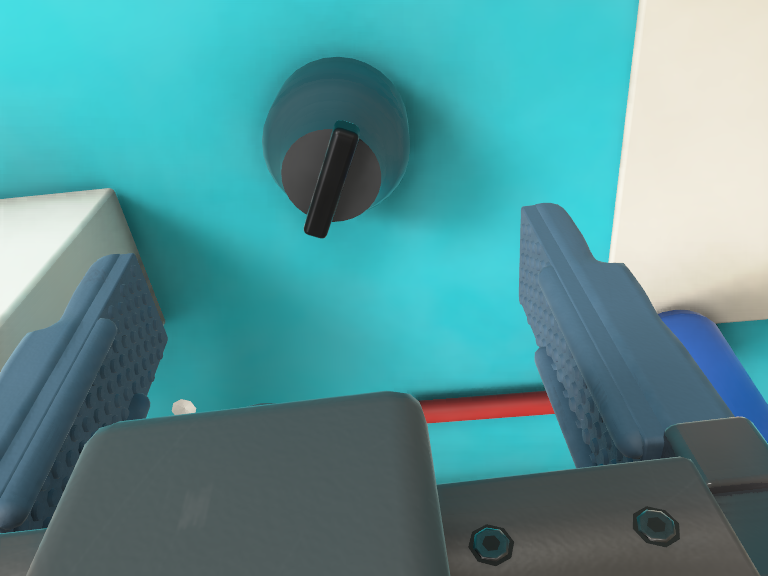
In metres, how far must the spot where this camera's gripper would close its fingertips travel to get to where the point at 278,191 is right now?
0.10

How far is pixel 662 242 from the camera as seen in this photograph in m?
0.26

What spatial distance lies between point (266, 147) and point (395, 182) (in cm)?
4.6

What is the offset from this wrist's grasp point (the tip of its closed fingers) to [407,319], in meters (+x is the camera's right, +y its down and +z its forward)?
(0.024, 0.018, 0.128)

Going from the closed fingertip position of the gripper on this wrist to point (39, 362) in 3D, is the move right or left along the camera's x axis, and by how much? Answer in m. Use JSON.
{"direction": "left", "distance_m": 0.053}

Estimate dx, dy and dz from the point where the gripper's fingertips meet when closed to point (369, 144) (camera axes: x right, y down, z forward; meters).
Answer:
(0.008, -0.041, 0.033)

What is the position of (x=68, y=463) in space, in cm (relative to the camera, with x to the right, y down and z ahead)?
(-5.7, 3.2, 11.0)

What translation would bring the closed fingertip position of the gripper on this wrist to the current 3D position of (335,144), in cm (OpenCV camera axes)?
(-0.2, -3.9, 2.3)

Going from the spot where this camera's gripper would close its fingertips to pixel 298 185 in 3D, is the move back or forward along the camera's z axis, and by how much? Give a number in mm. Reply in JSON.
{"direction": "forward", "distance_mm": 39}

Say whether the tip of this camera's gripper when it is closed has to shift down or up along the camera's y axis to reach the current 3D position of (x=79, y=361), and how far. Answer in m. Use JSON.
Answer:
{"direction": "down", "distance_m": 0.017}

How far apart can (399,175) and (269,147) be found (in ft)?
0.15

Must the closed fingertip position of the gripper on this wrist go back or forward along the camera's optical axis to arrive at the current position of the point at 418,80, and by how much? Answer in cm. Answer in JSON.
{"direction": "forward", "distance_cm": 6.6}

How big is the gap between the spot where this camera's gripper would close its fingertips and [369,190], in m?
0.05

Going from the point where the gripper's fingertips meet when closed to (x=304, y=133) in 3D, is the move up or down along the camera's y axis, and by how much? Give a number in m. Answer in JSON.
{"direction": "up", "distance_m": 0.044}

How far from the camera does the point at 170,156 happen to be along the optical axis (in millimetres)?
240

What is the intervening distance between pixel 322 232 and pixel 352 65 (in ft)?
0.20

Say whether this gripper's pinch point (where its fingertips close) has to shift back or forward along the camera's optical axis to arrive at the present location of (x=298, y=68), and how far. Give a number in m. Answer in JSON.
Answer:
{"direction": "forward", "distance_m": 0.063}

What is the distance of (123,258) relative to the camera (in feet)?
0.48

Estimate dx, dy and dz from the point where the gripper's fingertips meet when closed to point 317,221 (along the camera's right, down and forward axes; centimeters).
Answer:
(-0.9, -1.8, 3.8)

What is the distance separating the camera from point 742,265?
26.6cm
